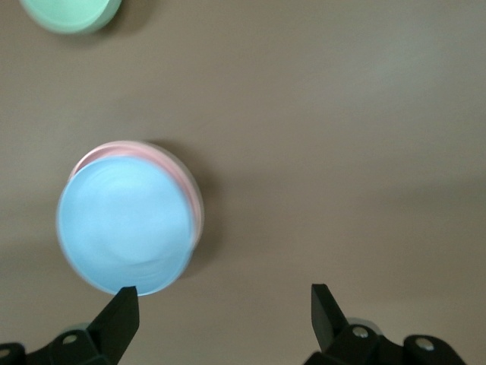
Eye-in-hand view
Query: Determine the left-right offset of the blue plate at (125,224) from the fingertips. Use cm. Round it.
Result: left 14 cm
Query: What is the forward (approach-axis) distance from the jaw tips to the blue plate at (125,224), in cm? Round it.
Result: 22 cm
